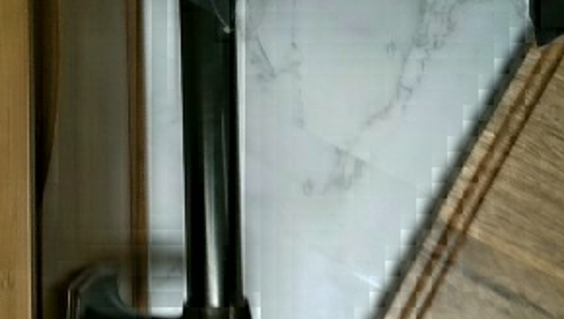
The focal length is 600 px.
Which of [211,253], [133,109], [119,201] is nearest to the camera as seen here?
[211,253]

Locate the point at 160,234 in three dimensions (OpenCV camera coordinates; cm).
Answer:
(-6.1, 3.7, 29.9)

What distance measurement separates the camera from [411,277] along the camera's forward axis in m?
0.278

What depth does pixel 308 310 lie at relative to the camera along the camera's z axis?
296mm

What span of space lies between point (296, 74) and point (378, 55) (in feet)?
0.136

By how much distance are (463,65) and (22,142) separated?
8.12 inches

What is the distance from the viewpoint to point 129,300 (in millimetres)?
275

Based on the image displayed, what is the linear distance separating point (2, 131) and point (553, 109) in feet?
0.754

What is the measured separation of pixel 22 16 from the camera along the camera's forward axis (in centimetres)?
17.9

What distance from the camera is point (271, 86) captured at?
0.301 metres

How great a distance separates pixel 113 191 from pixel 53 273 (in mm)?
68

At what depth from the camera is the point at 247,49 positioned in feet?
0.991

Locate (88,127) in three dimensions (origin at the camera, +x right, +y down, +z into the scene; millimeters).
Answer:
(-75, -12, 231)

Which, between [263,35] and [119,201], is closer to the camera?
[119,201]

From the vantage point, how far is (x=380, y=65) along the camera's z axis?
0.975ft

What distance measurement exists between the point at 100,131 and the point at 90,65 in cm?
2.8

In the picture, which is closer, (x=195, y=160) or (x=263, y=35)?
(x=195, y=160)

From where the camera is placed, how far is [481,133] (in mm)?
280

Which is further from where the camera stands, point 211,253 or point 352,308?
point 352,308

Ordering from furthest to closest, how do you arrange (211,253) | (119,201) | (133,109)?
(133,109) > (119,201) > (211,253)

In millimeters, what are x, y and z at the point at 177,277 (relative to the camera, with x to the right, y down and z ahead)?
(-52, 58, 298)

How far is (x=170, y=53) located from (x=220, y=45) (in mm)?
88

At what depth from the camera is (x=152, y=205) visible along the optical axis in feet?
0.983
